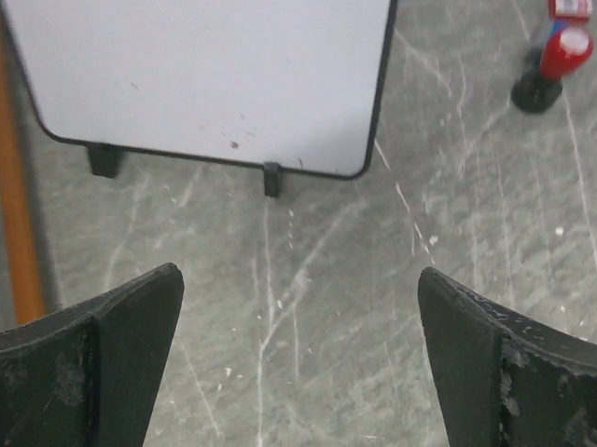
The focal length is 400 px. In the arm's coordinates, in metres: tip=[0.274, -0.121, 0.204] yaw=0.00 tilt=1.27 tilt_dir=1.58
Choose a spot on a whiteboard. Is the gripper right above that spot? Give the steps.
Whiteboard: pixel (238, 81)
Spot straight below the gripper: (312, 335)
Error right in the image ≈ -0.059 m
Error up in the image ≈ 0.180 m
Image right, in the arm's axes = (cos(yaw), sin(yaw)) = (cos(0.00), sin(0.00)) = (1.000, 0.000)
Image up, in the arm's axes = (-sin(yaw), cos(yaw)) = (0.000, 1.000)
Move = error right × image right + error up × image up = -0.059 × (1.000, 0.000) + 0.180 × (0.000, 1.000) = (-0.059, 0.180) m
New position = tip + move = (0.274, -0.121) + (-0.059, 0.180) = (0.215, 0.059) m
Distance to move = √((-0.059)² + 0.180²) = 0.189 m
Lined up (within 0.02 m)? 0.189 ≥ 0.02, so no
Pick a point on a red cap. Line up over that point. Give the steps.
Red cap: pixel (570, 44)
Spot straight below the gripper: (312, 335)
Error right in the image ≈ 0.210 m
Error up in the image ≈ 0.225 m
Image right, in the arm's axes = (cos(yaw), sin(yaw)) = (cos(0.00), sin(0.00)) = (1.000, 0.000)
Image up, in the arm's axes = (-sin(yaw), cos(yaw)) = (0.000, 1.000)
Move = error right × image right + error up × image up = 0.210 × (1.000, 0.000) + 0.225 × (0.000, 1.000) = (0.210, 0.225) m
New position = tip + move = (0.274, -0.121) + (0.210, 0.225) = (0.484, 0.104) m
Distance to move = √(0.210² + 0.225²) = 0.308 m
Lined up already (within 0.02 m)? 0.308 ≥ 0.02, so no
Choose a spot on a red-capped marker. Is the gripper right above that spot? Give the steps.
Red-capped marker: pixel (537, 90)
Spot straight below the gripper: (312, 335)
Error right in the image ≈ 0.208 m
Error up in the image ≈ 0.220 m
Image right, in the arm's axes = (cos(yaw), sin(yaw)) = (cos(0.00), sin(0.00)) = (1.000, 0.000)
Image up, in the arm's axes = (-sin(yaw), cos(yaw)) = (0.000, 1.000)
Move = error right × image right + error up × image up = 0.208 × (1.000, 0.000) + 0.220 × (0.000, 1.000) = (0.208, 0.220) m
New position = tip + move = (0.274, -0.121) + (0.208, 0.220) = (0.482, 0.099) m
Distance to move = √(0.208² + 0.220²) = 0.303 m
Lined up (within 0.02 m)? 0.303 ≥ 0.02, so no
